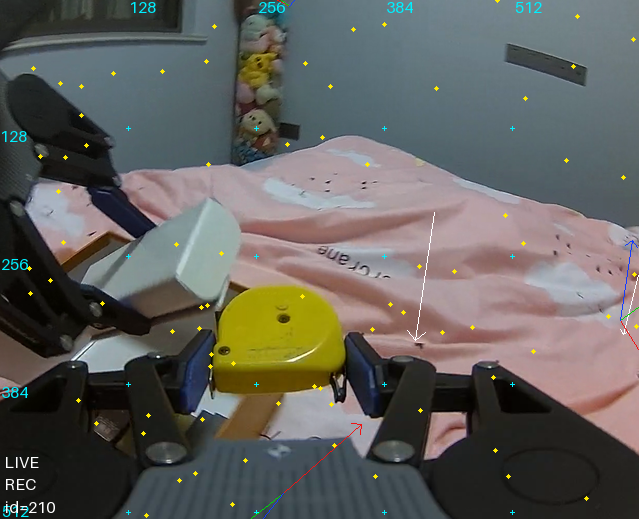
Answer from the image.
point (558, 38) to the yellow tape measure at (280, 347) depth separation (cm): 119.3
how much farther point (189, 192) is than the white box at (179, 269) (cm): 47.2
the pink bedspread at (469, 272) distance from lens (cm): 53.5
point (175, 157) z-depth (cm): 177.7
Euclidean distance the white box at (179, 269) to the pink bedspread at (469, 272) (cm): 46.4
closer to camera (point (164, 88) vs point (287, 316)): point (287, 316)
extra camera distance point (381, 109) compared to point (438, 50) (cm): 24.8
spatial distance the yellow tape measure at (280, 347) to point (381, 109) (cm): 191.9
